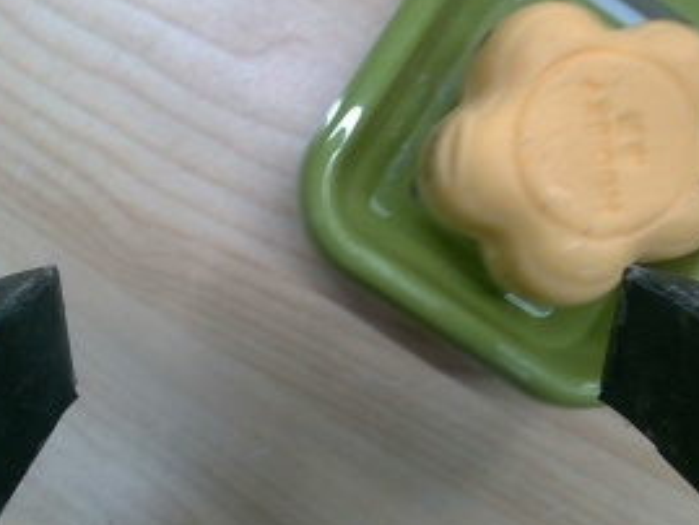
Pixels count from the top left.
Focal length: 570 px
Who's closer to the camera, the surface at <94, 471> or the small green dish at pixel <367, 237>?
the small green dish at pixel <367, 237>
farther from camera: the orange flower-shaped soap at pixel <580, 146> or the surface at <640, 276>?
the orange flower-shaped soap at pixel <580, 146>
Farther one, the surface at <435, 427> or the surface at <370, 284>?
the surface at <435, 427>
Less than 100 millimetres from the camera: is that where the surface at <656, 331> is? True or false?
true
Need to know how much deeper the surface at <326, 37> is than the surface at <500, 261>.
29 millimetres
